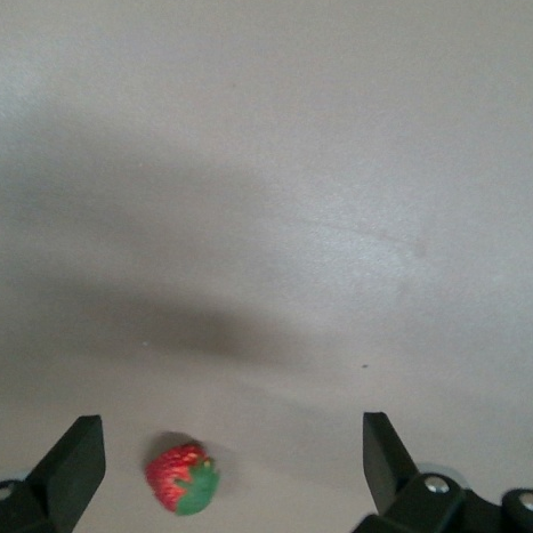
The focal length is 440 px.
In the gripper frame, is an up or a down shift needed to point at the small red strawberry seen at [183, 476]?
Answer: down
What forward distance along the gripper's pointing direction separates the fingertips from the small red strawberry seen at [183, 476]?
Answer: approximately 3.9 cm
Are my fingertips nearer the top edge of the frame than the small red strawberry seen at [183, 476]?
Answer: yes
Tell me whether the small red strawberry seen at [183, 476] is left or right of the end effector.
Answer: left
